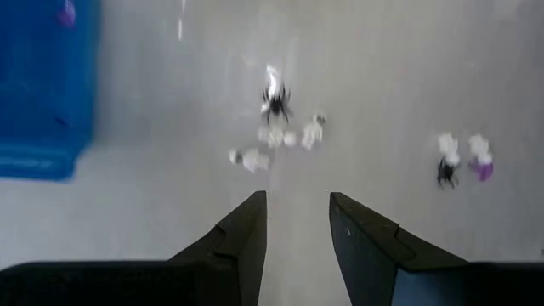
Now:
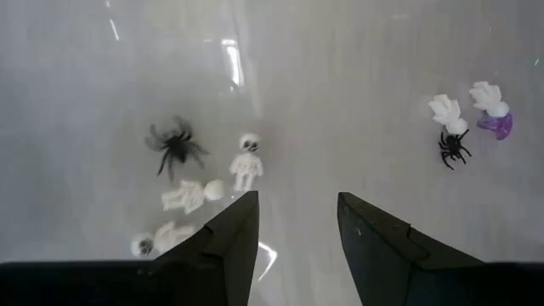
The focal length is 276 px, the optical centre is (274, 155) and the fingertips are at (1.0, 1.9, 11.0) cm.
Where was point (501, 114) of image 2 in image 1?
[486, 162]
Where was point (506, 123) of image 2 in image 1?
[488, 169]
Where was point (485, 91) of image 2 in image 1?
[479, 141]
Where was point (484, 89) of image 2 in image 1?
[478, 140]
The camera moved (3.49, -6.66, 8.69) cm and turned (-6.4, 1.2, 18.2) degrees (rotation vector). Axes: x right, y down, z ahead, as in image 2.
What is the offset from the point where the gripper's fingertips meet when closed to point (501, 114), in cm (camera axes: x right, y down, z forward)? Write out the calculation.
In image 1: (486, 162)
Lens distortion: small
Corrected for the turn = (486, 162) rotated by (6.4, -1.2, -18.2) degrees = (467, 66)
Shift in y = 66 − 114 = -48 px
Pixels from centre = 66 − 155 = -89 px
Depth = (focal length × move down − pixels from centre × move ahead) / shift = (276 × (-6.66) − (-89) × 8.69) / (-48) = (-1838.16 − (-773.41)) / (-48) = -1064.75 / (-48) = 22.2 cm
Right of the camera ≈ 18.5 cm
Down from the camera ≈ -3.4 cm
From the fingertips = (right, down, depth) − fingertips = (18.5, -3.4, 22.2) − (1.0, 1.9, 11.0) = (17.5, -5.3, 11.2) cm
Between the fingers? no
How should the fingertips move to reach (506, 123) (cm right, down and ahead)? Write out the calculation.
In image 1: (488, 169)
Lens distortion: small
Corrected for the turn = (488, 169) rotated by (6.4, -1.2, -18.2) degrees = (471, 72)
Shift in y = 72 − 123 = -51 px
Pixels from centre = 72 − 155 = -83 px
Depth = (focal length × move down − pixels from centre × move ahead) / shift = (276 × (-6.66) − (-83) × 8.69) / (-51) = (-1838.16 − (-721.27)) / (-51) = -1116.89 / (-51) = 21.9 cm
Right of the camera ≈ 18.6 cm
Down from the camera ≈ -2.6 cm
From the fingertips = (right, down, depth) − fingertips = (18.6, -2.6, 21.9) − (1.0, 1.9, 11.0) = (17.6, -4.5, 10.9) cm
Between the fingers? no
